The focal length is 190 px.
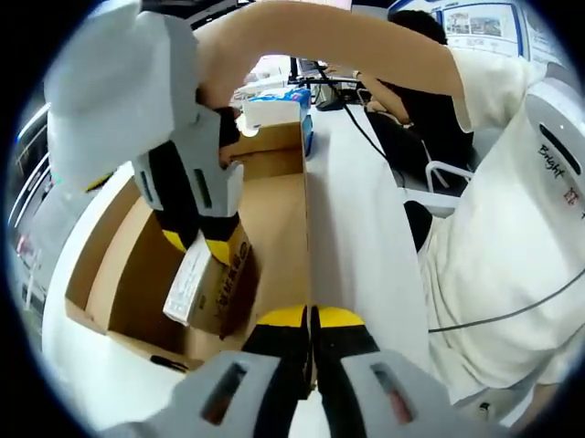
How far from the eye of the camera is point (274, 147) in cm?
26.8

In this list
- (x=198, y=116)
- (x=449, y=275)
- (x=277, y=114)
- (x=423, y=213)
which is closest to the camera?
(x=198, y=116)

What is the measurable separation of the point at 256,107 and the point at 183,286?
0.909 ft

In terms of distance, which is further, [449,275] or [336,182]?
[336,182]

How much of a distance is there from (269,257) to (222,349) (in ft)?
0.37

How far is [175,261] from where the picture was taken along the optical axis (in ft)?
0.58

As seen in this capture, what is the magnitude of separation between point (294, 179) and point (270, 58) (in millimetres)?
4601

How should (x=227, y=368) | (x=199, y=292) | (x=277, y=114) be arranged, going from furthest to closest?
(x=277, y=114) → (x=199, y=292) → (x=227, y=368)

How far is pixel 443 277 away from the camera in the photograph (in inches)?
8.29

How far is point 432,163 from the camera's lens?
1.929 feet

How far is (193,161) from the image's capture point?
0.09 m

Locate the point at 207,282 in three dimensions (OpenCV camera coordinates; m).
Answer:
(-0.078, 0.048, 0.132)

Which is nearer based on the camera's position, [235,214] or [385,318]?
[235,214]

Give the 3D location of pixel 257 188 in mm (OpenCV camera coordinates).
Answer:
(-76, -51, 284)

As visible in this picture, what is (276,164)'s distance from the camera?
0.29 m

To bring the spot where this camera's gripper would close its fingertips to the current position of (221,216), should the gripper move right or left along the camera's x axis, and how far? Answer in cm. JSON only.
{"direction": "left", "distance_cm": 5.1}

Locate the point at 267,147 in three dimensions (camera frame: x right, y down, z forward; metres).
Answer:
(-0.059, -0.111, 0.267)

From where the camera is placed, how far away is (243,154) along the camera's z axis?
0.895ft

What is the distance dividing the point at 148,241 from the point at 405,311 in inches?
10.39

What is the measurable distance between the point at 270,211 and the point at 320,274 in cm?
10.9

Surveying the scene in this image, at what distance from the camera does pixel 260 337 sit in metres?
0.07

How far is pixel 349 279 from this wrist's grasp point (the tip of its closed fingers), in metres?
0.08

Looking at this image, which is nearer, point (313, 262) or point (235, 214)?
point (235, 214)

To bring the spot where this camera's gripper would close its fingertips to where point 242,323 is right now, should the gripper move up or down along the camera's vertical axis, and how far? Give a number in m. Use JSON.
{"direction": "down", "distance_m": 0.046}

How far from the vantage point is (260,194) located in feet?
0.90

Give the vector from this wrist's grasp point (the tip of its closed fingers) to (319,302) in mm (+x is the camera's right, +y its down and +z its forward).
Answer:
(15, 27, 49)

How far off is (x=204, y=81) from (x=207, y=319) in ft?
0.54
